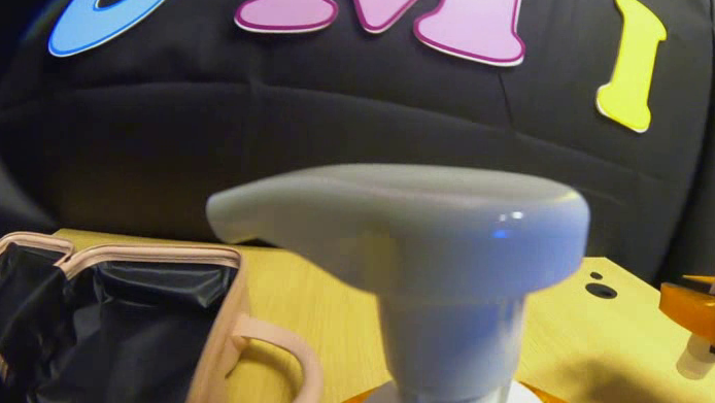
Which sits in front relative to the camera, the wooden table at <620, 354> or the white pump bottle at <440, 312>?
The white pump bottle is nearer the lens.
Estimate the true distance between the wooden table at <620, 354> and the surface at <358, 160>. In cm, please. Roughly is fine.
Just about 43 cm.
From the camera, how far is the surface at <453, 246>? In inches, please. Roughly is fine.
Estimated at 2 in.
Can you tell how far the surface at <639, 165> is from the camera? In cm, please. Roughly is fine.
Maybe 45 cm.
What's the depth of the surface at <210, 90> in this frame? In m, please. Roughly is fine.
0.34 m from the camera.
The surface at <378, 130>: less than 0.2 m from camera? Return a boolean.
false
